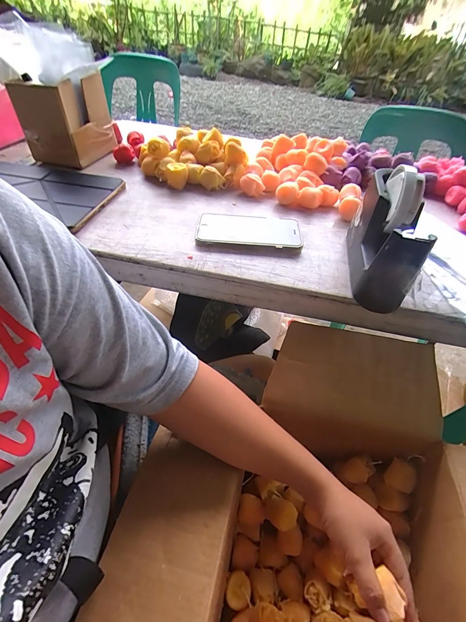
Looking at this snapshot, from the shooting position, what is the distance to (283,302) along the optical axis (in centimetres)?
42.6

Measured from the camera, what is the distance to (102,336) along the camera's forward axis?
253 millimetres

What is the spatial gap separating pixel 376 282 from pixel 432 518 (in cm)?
29.7

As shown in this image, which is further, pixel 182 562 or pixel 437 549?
pixel 437 549

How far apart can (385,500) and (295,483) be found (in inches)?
7.46

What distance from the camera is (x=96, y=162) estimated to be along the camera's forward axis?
62.0 cm

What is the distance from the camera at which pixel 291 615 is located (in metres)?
0.40

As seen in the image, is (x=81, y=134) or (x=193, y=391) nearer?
(x=193, y=391)

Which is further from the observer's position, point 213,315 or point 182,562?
point 213,315

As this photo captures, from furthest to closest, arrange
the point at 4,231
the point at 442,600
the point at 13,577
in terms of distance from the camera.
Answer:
the point at 442,600
the point at 13,577
the point at 4,231

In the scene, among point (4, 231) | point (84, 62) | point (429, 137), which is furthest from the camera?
point (429, 137)

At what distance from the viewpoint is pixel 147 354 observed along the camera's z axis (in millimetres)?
299

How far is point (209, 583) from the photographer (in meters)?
0.29

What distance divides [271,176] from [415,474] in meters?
0.52

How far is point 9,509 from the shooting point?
0.699 ft

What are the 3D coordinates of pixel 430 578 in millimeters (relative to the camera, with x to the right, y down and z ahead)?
(232, 313, 367)

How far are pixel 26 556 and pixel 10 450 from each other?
0.09m

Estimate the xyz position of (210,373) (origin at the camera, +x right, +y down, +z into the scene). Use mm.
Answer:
(-25, 70, 353)

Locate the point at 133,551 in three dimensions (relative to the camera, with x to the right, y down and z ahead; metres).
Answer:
(-0.100, 0.240, 0.312)

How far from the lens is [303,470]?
1.070 ft

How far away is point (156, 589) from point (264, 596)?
196 mm

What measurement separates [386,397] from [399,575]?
180 millimetres

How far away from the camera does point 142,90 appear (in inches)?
53.98
